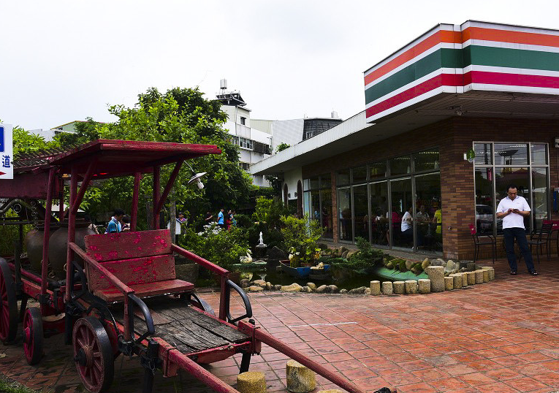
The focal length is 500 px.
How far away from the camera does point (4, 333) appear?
625 centimetres

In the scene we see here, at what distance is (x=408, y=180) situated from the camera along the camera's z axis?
13.1 meters

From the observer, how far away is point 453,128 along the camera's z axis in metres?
11.0

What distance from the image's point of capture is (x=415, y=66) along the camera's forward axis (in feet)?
32.2

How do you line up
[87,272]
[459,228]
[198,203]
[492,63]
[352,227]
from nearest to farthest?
[87,272] < [492,63] < [459,228] < [352,227] < [198,203]

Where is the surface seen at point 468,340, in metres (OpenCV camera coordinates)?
(2.06, 1.58, 5.35)

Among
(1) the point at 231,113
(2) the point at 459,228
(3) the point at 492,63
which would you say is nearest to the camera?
(3) the point at 492,63

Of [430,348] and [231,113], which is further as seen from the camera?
[231,113]

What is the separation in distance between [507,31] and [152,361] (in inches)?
348

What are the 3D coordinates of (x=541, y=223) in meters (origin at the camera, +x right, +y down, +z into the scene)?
(6.24, 0.65, 11.67)

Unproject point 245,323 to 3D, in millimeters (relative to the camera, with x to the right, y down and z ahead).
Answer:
(-286, 1085, 4293)

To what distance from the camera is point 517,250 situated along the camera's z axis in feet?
37.5

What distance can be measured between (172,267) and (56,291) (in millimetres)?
1195

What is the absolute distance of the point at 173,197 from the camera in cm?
974

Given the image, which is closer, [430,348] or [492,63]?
[430,348]

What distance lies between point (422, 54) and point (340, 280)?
5.26 m

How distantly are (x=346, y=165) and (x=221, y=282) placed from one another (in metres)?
12.8

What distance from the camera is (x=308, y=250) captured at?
12787 mm

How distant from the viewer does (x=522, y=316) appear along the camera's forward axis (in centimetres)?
622

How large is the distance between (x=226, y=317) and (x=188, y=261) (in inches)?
209

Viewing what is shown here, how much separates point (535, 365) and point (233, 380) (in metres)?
2.78

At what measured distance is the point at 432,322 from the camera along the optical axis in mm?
6224

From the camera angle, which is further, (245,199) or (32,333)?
(245,199)
